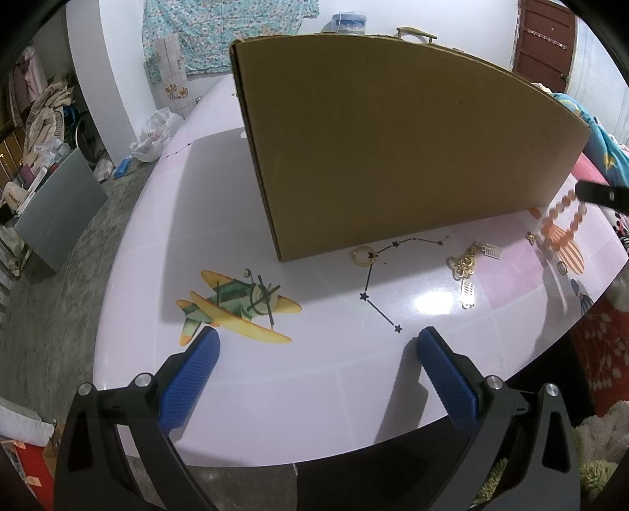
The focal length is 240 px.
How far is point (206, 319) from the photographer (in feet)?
0.40

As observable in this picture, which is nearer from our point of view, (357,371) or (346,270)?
(357,371)

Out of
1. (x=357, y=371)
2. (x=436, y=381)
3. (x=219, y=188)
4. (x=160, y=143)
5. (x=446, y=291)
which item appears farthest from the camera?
(x=160, y=143)

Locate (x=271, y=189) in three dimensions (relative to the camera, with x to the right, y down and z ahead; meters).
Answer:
(-0.018, -0.031, 0.096)

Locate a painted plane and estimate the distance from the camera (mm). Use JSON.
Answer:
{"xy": [236, 307], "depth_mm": 127}

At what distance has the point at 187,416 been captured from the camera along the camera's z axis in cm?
9.2

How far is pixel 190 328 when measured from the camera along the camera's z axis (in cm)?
11.9

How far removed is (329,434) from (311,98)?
13.5cm

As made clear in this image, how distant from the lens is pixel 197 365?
0.09 meters

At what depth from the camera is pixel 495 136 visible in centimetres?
8.8

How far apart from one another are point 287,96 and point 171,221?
0.15 metres

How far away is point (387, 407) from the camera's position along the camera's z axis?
0.314 ft

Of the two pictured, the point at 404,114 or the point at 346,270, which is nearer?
the point at 404,114

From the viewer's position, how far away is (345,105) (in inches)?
2.76

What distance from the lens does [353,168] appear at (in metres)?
0.10

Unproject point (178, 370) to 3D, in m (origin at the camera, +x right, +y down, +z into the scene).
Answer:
(-0.051, 0.040, 0.074)

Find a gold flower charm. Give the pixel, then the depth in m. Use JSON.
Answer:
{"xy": [464, 265], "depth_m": 0.136}

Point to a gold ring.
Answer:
[364,256]

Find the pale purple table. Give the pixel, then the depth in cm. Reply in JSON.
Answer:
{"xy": [275, 393], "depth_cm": 10.1}

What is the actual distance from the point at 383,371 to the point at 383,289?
0.05 metres

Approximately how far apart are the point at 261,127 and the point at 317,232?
0.213 feet
